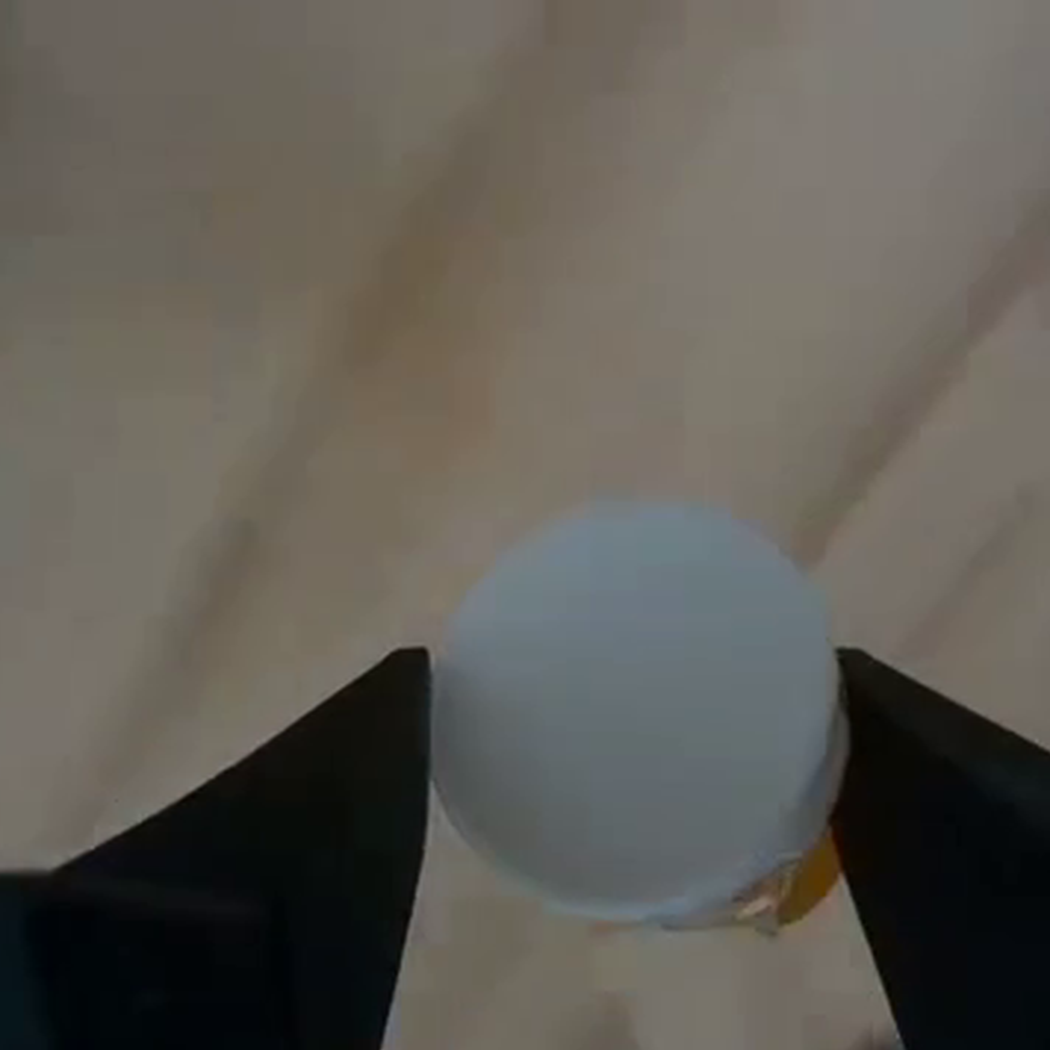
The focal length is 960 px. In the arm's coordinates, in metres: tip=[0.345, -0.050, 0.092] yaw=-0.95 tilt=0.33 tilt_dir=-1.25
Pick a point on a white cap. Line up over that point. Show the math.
White cap: at (638, 662)
Spot straight below the gripper: (637, 705)
Offset right in the image ≈ -0.003 m
Offset up in the image ≈ 0.011 m
Image right, in the arm's axes = (cos(yaw), sin(yaw)) = (cos(-0.95), sin(-0.95)) = (0.582, -0.813)
Image up, in the arm's axes = (-sin(yaw), cos(yaw)) = (0.813, 0.582)
Move = offset right × image right + offset up × image up = -0.003 × (0.582, -0.813) + 0.011 × (0.813, 0.582) = (0.007, 0.009) m
Target = tip + move = (0.345, -0.050) + (0.007, 0.009) = (0.352, -0.041) m
Length of the move = √(0.007² + 0.009²) = 0.011 m
Lined up already (within 0.02 m)? 0.011 < 0.02, so yes
